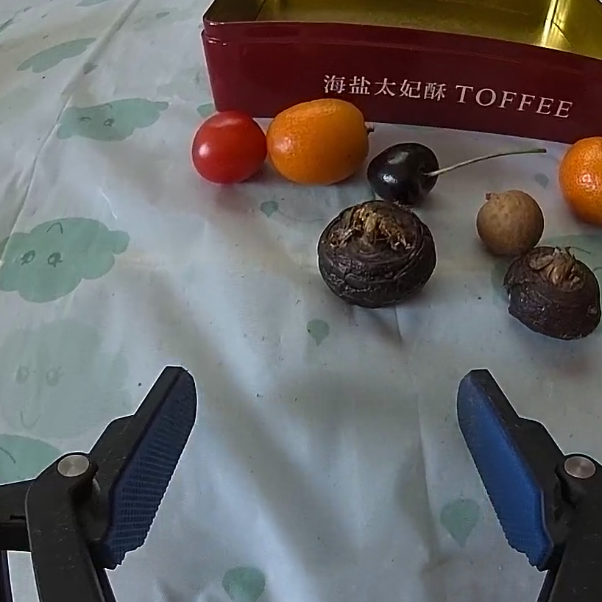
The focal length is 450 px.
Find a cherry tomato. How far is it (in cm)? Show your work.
Position in the image: (227, 143)
Edges: (191, 147), (266, 147)
Apparent size = 266 − 191 = 75 px
Actual size ≈ 3.0 cm
Depth = focal length × actual size / apparent size = 450 × 3.0 / 75 = 18.0 cm
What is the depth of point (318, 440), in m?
0.12
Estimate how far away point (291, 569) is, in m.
0.10
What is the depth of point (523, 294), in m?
0.14
